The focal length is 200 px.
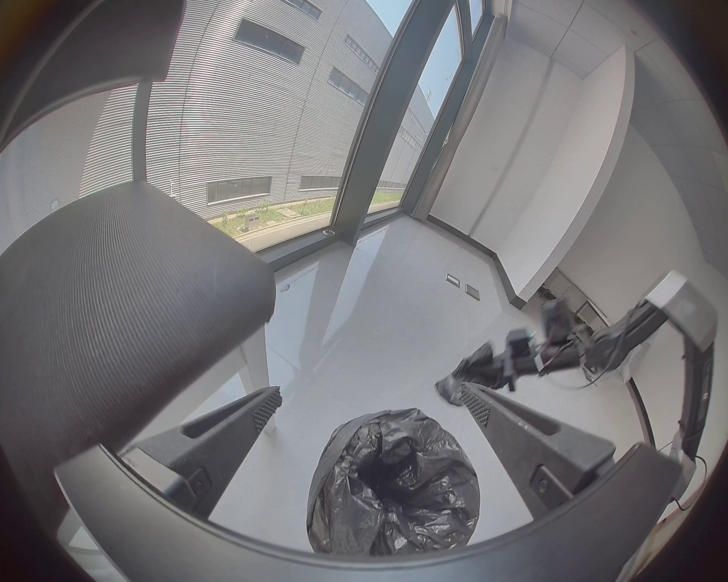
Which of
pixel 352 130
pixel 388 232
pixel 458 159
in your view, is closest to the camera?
pixel 352 130

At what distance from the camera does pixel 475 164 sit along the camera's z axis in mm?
1917

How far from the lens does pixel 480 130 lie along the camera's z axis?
1678 mm

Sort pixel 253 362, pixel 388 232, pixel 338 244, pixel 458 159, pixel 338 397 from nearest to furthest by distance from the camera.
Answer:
pixel 253 362
pixel 338 397
pixel 338 244
pixel 388 232
pixel 458 159

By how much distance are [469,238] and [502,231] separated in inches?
17.97

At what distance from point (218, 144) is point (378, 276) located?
863 millimetres

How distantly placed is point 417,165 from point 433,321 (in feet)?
6.50

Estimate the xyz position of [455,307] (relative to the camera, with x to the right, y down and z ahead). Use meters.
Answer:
(0.521, 0.085, 1.054)

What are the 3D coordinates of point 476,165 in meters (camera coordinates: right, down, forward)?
(1.371, -1.533, 1.916)

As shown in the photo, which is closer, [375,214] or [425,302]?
[425,302]

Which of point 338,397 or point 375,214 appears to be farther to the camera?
point 375,214

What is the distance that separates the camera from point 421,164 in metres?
1.98

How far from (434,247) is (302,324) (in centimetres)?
150.5

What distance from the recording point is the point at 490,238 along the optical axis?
2.28 m

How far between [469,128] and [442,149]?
1.648ft

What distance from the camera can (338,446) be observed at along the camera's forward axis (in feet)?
0.73

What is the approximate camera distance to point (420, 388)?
1.947 feet

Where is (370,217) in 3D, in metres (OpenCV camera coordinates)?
(0.057, -0.622, 1.576)

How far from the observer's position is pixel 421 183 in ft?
6.86

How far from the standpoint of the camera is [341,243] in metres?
1.17

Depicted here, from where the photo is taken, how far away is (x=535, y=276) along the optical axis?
4.101 ft

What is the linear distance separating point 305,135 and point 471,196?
228.8cm

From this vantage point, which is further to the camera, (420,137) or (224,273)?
(420,137)
